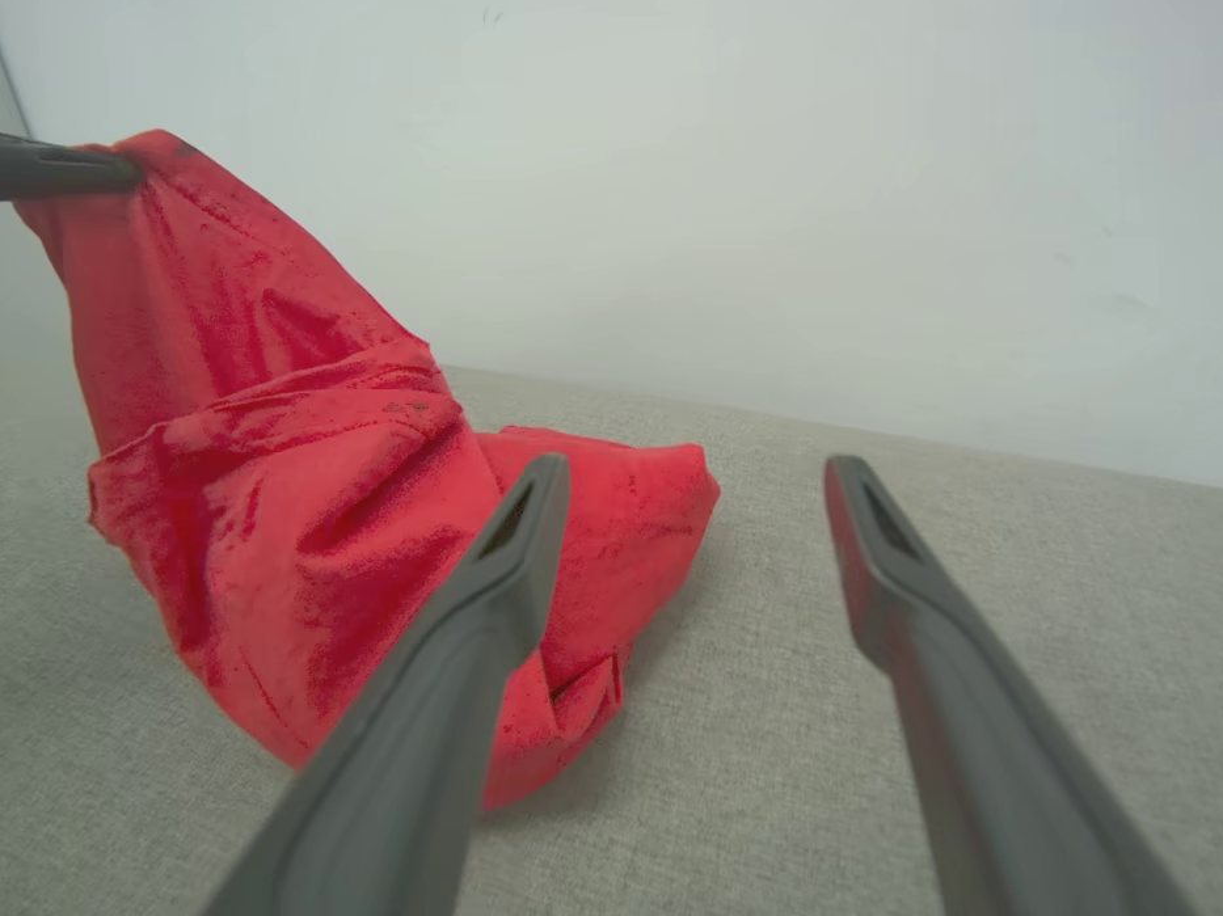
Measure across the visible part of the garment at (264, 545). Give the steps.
Actual size ~ 12.7 cm
Edges: (191, 670), (397, 323)
Apparent size = sqrt((397 - 191)**2 + (670 - 323)**2) = 404 px
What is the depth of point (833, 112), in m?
0.498
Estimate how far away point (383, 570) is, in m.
0.173
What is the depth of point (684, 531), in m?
0.241
